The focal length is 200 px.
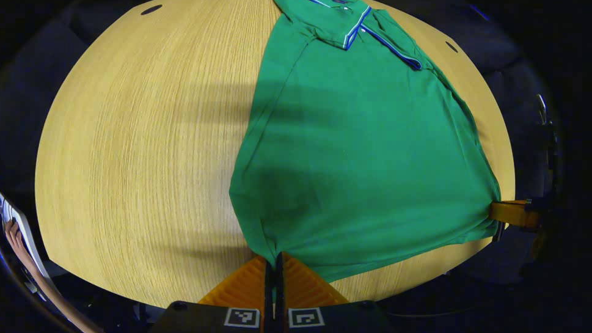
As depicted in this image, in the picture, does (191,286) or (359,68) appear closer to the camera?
(191,286)

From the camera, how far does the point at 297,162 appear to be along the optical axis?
17.5cm

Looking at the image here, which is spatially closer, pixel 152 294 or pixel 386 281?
pixel 152 294

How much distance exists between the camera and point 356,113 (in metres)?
0.192

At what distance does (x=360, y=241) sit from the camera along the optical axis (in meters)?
0.170

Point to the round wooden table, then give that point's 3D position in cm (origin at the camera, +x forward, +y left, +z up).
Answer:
(145, 138), at (15.4, 15.2, 3.6)

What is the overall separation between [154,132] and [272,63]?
0.492ft

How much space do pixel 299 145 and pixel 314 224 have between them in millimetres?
81

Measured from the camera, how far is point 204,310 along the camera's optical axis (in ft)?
0.178

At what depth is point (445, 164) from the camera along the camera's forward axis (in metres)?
0.205

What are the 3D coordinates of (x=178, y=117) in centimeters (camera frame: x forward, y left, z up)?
(16.3, 11.5, 5.8)

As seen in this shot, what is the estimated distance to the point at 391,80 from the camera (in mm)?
209

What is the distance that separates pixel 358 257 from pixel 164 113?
10.12 inches

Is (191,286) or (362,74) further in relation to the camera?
(362,74)

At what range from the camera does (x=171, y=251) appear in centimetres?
14.7

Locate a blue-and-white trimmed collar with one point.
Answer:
(358, 17)

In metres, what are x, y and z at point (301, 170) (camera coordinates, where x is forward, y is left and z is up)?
(0.174, -0.005, -0.004)

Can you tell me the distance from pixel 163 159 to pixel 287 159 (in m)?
0.120

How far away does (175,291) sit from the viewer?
0.141 meters

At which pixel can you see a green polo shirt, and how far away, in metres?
(358, 150), 0.187 metres
